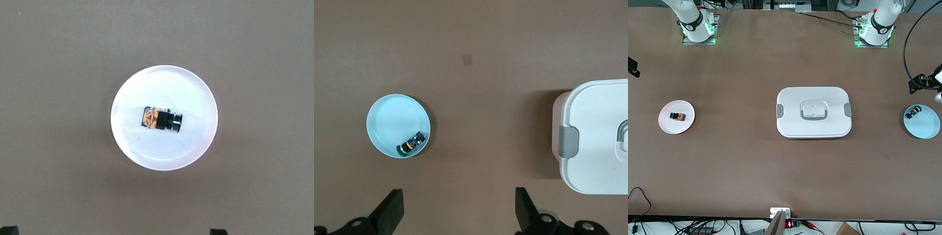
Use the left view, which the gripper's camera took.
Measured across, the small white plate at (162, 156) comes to 7.3 in.
